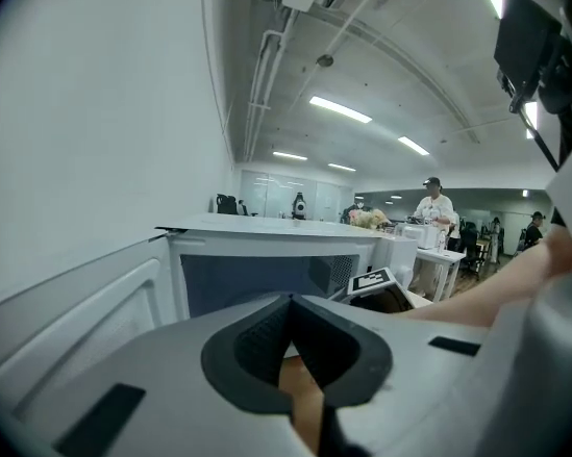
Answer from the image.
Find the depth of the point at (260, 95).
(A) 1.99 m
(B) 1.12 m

A

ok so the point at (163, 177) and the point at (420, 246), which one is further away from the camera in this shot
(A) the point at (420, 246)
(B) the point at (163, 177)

A

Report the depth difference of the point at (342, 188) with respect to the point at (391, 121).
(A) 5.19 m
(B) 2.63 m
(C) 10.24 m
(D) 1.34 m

B

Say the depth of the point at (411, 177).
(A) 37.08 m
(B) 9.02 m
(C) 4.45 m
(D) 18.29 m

C

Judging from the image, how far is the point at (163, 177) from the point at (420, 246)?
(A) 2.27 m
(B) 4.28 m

A

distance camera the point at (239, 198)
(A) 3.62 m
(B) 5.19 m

B

